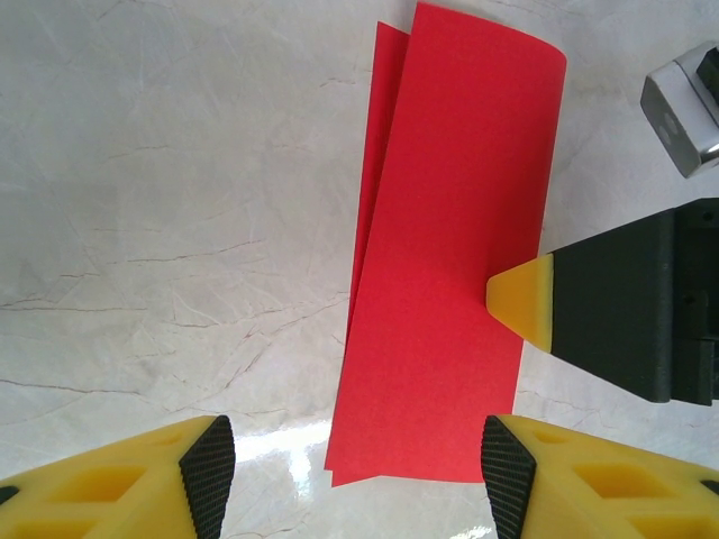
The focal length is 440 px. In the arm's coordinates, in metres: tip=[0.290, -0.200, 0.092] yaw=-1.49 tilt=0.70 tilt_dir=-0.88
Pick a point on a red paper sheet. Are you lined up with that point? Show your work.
Red paper sheet: at (433, 365)
Going straight down, the gripper lands at: (233, 359)
Gap right in the picture ≈ 0.085 m
Gap up in the picture ≈ -0.015 m
Picture right, in the arm's axes = (cos(yaw), sin(yaw)) = (cos(-1.49), sin(-1.49)) = (0.081, -0.997)
Picture up, in the arm's axes = (-sin(yaw), cos(yaw)) = (0.997, 0.081)
Move = gap right × picture right + gap up × picture up = 0.085 × (0.081, -0.997) + (-0.015) × (0.997, 0.081) = (-0.008, -0.086) m
New position = tip + move = (0.290, -0.200) + (-0.008, -0.086) = (0.282, -0.286) m
Distance to move = √((-0.008)² + (-0.086)²) = 0.086 m
Lined up (within 0.02 m)? 0.086 ≥ 0.02, so no
